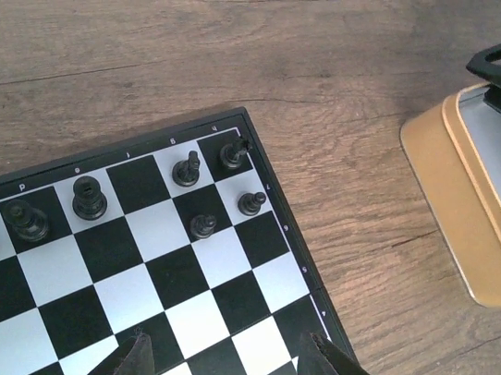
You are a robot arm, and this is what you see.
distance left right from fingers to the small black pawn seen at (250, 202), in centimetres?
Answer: 1.7 cm to the right
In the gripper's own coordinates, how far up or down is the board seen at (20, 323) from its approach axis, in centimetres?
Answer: 5.9 cm down
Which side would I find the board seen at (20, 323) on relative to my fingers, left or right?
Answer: left
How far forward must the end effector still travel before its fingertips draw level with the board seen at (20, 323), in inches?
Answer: 3.3 in
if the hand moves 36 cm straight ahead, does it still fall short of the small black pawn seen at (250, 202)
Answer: no
